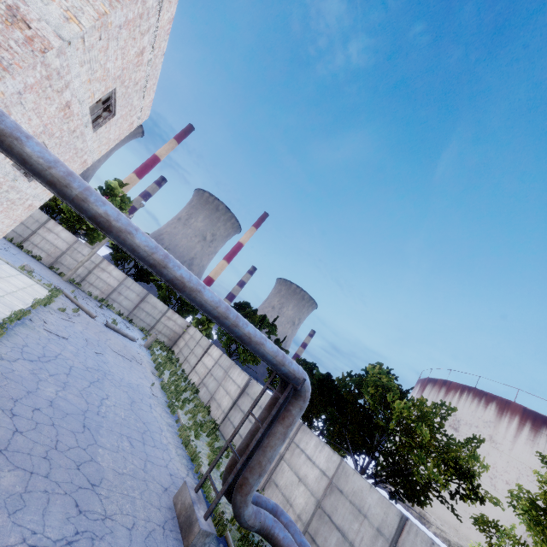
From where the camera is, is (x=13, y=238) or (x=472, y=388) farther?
(x=472, y=388)

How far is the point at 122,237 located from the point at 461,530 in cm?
7610

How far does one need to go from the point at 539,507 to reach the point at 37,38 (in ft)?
72.5

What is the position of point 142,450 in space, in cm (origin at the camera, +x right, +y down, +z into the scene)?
(-457, 618, 953)

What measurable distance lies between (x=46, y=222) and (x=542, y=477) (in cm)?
3831

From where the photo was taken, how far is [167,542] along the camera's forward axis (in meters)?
6.72

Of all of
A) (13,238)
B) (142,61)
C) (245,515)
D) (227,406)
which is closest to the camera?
(245,515)

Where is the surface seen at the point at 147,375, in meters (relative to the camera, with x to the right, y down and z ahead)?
(-8.10, 6.56, 17.58)

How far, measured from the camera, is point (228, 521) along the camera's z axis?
8.70m

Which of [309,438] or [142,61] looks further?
[309,438]

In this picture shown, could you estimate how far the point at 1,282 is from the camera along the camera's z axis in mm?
14484

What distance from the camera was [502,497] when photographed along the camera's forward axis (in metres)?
50.6

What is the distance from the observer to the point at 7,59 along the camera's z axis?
21.1ft

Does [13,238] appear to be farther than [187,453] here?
Yes

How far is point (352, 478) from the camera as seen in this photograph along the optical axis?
10.6 m

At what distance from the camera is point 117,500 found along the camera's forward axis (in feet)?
22.4

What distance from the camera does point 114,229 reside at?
5.85m

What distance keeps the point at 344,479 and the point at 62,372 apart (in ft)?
38.5

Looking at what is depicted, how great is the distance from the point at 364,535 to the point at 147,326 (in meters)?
28.4

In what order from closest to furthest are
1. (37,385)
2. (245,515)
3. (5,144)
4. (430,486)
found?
(5,144) → (245,515) → (37,385) → (430,486)

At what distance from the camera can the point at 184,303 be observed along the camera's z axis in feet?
118

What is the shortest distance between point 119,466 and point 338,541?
26.0 feet

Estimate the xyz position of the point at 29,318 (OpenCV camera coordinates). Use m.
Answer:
(-11.50, 2.11, 12.89)
